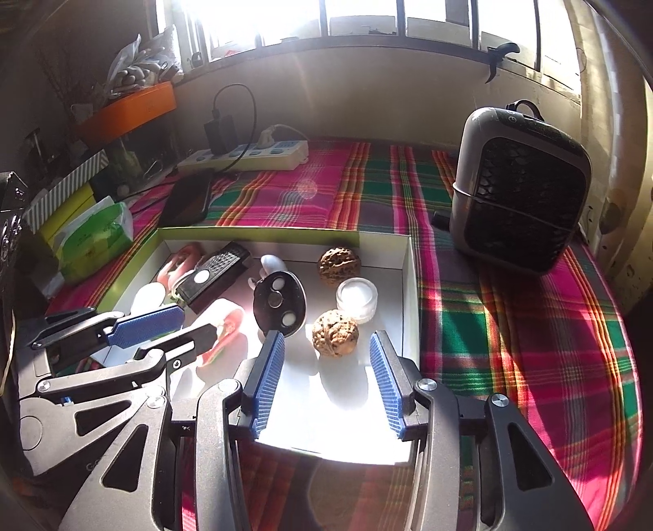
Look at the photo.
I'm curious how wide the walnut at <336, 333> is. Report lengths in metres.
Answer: 0.028 m
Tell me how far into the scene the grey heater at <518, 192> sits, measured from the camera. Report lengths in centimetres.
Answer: It's about 13.7 cm away.
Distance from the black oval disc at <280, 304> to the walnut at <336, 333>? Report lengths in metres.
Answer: About 0.040 m.
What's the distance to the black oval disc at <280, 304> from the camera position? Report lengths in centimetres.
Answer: About 15.4 cm from the camera.
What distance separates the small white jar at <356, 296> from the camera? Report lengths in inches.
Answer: Maybe 6.3 in.
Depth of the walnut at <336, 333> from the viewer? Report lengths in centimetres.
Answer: The depth is 13.8 cm.
